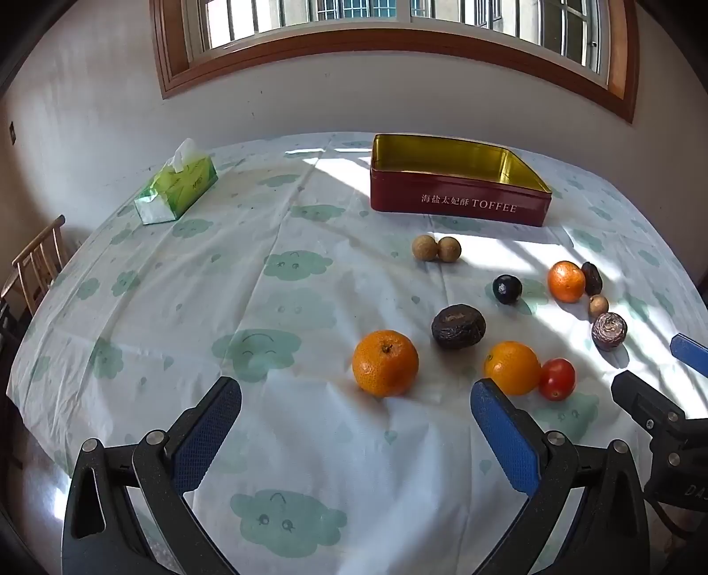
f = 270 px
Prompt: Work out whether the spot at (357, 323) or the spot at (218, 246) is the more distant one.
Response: the spot at (218, 246)

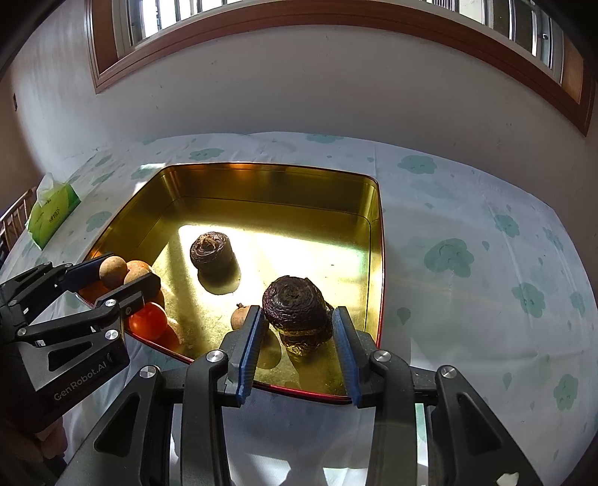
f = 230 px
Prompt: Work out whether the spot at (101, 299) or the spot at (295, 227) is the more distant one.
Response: the spot at (295, 227)

